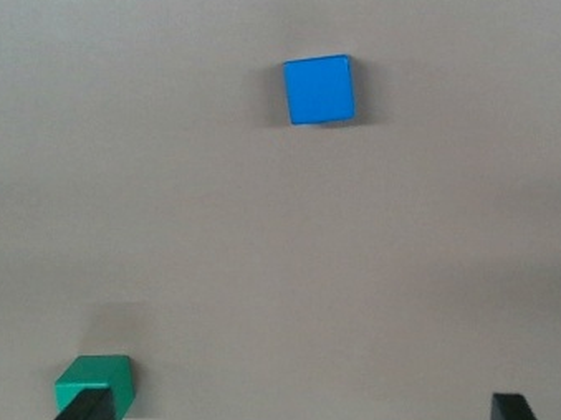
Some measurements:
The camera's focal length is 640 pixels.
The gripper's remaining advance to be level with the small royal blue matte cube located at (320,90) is 34 centimeters.
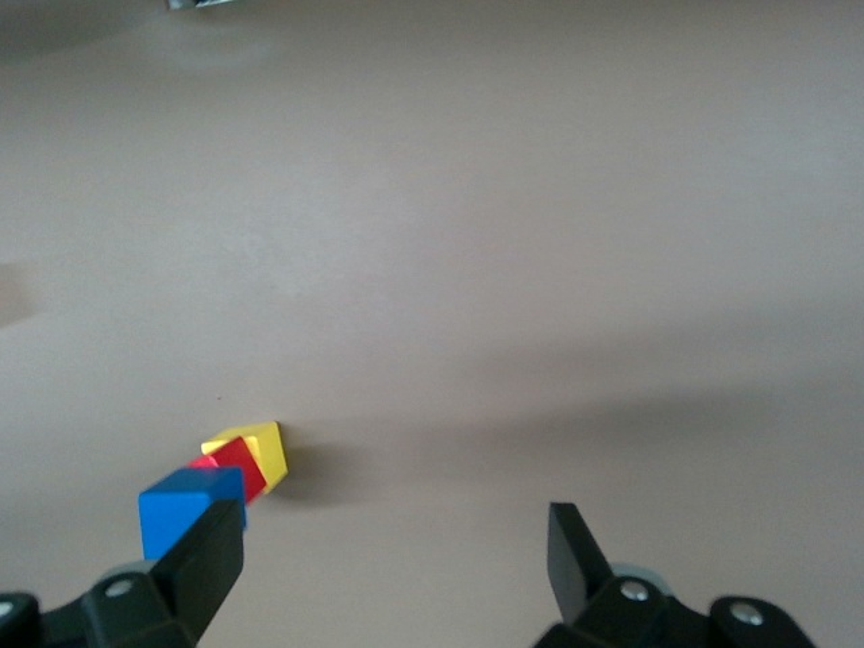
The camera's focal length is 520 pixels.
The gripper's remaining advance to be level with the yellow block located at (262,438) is 28 centimeters.
